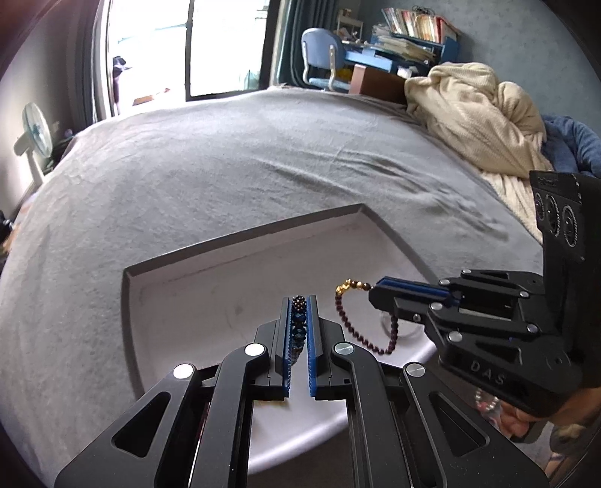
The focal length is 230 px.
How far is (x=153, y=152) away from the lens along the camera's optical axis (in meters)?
0.39

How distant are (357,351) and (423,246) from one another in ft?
0.93

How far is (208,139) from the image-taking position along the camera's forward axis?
44.4 cm

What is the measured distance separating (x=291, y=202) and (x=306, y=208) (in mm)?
24

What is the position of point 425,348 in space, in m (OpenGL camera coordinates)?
(0.130, -0.105, -0.201)

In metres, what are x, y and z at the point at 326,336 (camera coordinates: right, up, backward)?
(0.011, -0.037, -0.091)

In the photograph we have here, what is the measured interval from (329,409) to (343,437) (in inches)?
1.13

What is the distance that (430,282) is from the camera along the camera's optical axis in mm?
235

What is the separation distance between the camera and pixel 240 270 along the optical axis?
0.779ft

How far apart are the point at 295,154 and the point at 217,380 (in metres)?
0.44

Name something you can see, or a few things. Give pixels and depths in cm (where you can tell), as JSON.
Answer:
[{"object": "grey bedspread", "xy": [225, 158], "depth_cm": 39.3}, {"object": "dark purple beaded bracelet", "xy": [361, 330]}, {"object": "shallow white tray", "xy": [233, 259], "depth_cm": 24.0}, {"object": "chair", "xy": [323, 56], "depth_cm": 96.3}, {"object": "cream blanket", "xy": [477, 116], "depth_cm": 59.1}, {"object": "blue beaded bracelet", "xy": [299, 323]}]

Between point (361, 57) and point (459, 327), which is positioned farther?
point (361, 57)

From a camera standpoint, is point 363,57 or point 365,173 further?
point 363,57

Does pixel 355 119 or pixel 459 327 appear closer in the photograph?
pixel 459 327

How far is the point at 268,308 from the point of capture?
214 mm

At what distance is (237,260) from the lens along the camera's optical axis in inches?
9.60

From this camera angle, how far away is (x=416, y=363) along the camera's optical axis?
0.07 meters

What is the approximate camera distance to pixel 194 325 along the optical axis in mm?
186
